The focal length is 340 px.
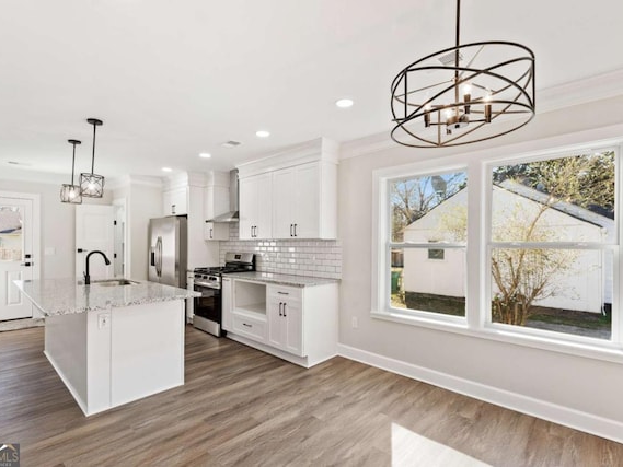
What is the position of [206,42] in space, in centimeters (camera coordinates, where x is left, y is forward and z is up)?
(61, 195, 111)

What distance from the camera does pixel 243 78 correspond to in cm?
239

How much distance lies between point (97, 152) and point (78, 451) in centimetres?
349

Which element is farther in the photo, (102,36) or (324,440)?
(324,440)

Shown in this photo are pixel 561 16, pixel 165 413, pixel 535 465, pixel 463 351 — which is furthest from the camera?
pixel 463 351

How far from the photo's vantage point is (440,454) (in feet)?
7.42

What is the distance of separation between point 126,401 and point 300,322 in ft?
5.68

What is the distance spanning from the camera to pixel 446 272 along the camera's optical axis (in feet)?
11.3

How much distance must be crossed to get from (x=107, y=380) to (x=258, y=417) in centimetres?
127

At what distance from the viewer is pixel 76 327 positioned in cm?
289

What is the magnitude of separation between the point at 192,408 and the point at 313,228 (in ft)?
7.13

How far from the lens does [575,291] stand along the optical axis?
9.03 feet

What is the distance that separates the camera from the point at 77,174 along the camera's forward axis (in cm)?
572

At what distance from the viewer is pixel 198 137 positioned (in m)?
3.73

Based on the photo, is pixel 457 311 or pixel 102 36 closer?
pixel 102 36

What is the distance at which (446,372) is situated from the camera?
10.6ft

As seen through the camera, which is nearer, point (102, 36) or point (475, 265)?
point (102, 36)

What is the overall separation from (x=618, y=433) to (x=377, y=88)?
2.96 metres

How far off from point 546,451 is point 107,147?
16.6ft

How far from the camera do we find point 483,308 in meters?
3.07

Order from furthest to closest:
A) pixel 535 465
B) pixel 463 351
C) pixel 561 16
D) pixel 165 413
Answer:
1. pixel 463 351
2. pixel 165 413
3. pixel 535 465
4. pixel 561 16

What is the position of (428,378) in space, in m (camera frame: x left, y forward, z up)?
(-1.13, 3.33, -1.41)

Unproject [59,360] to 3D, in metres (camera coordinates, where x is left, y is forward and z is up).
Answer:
(2.56, 3.38, -1.29)
